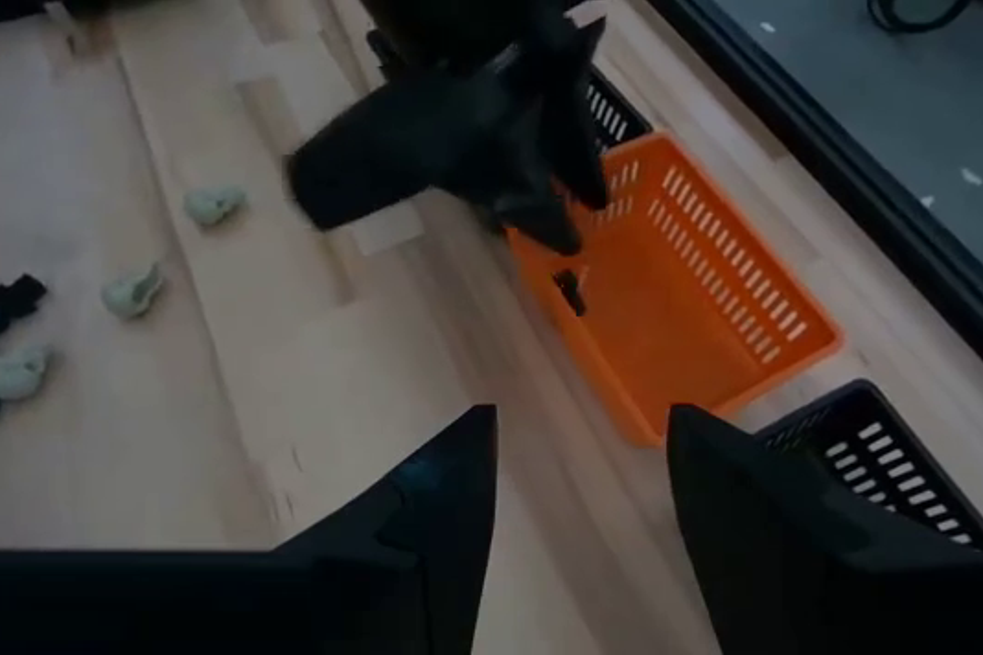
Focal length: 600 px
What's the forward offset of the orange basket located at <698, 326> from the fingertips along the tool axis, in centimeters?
22.7 centimeters
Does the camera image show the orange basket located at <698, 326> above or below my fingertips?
above
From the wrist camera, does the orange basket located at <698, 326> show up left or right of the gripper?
right
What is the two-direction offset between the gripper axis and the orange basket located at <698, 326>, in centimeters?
9.1 centimeters right, 6.4 centimeters down
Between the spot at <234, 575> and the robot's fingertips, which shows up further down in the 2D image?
the spot at <234, 575>
